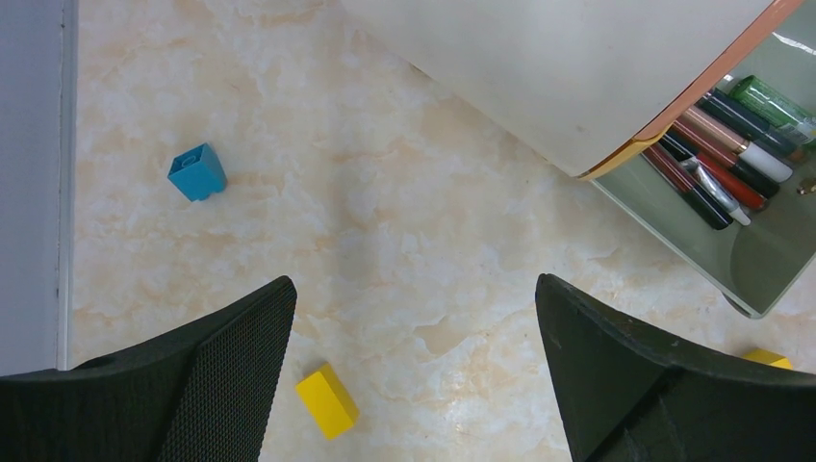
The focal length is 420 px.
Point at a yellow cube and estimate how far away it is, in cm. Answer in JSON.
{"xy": [321, 390], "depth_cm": 32.1}
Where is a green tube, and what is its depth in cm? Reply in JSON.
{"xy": [760, 98], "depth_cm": 29.5}
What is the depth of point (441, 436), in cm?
33.6
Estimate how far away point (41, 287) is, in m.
0.400
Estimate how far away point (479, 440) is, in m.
0.333
